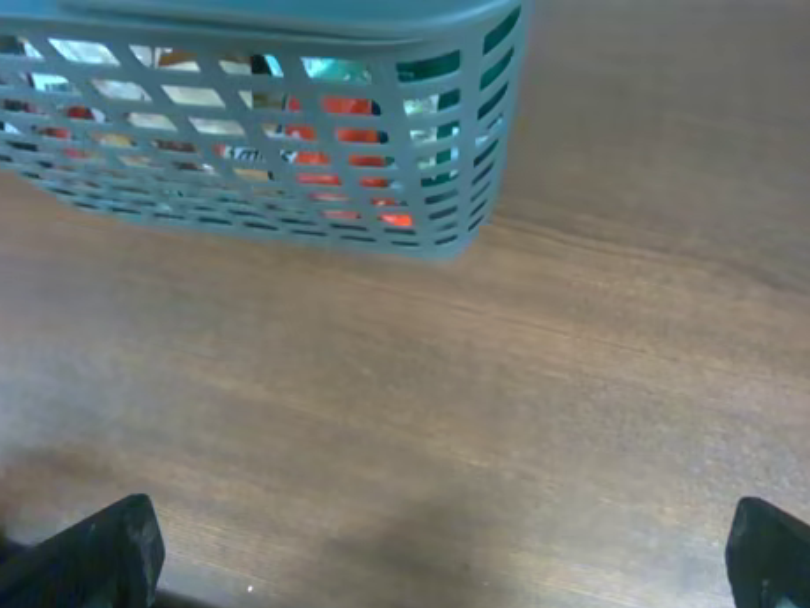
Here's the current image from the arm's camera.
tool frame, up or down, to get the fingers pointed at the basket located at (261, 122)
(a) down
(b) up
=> b
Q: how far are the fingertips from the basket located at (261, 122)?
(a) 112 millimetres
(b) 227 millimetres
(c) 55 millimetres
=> b
